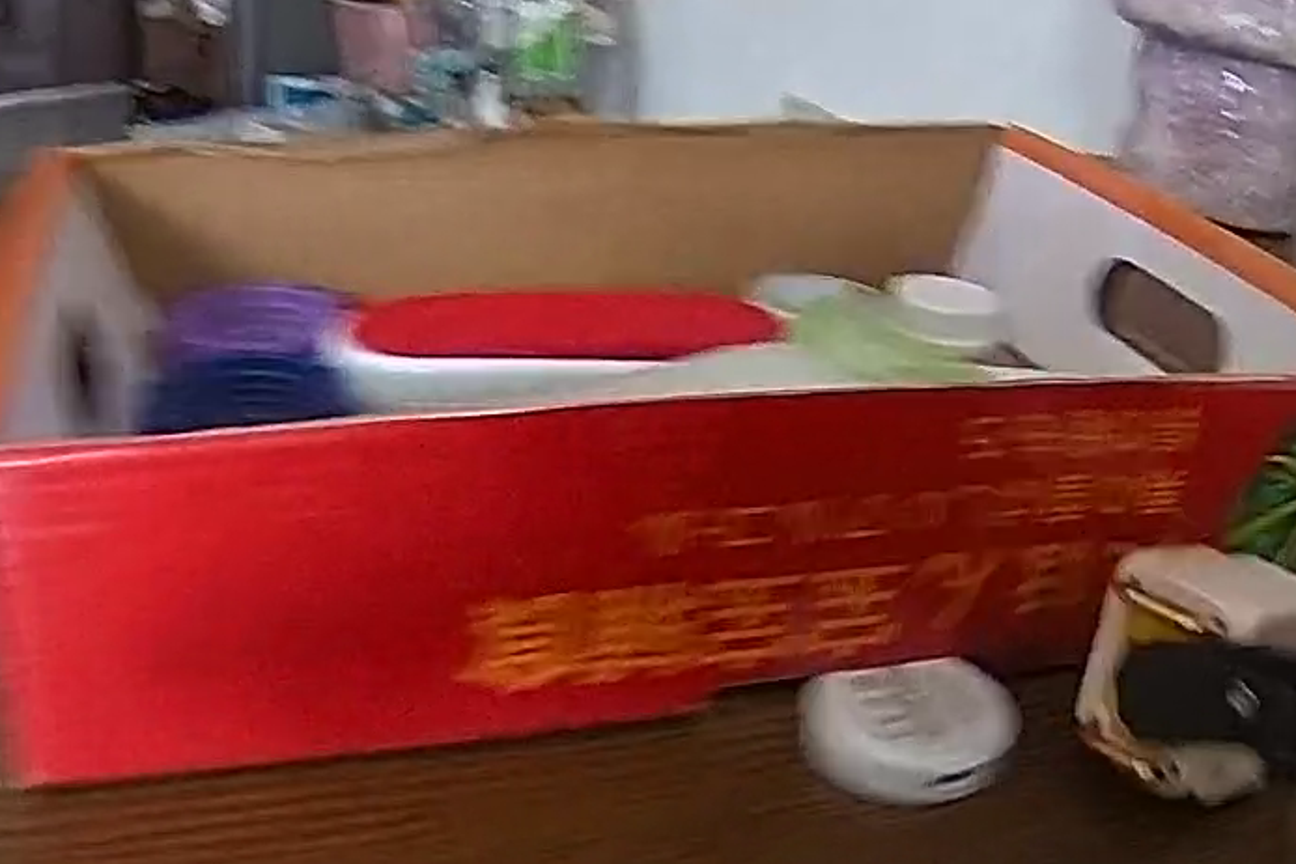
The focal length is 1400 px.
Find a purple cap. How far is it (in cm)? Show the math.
Location: (215, 325)
Edge pixels: (162, 330), (339, 315)
Span in pixels = √((339 − 162)² + (330 − 315)²) = 178 px
Real span ≈ 5.5 cm
Depth = focal length × real span / span in pixels = 1400 × 5.5 / 178 = 43.3 cm
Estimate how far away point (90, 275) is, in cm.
36.6
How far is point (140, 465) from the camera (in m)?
0.220
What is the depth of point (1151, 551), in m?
0.256
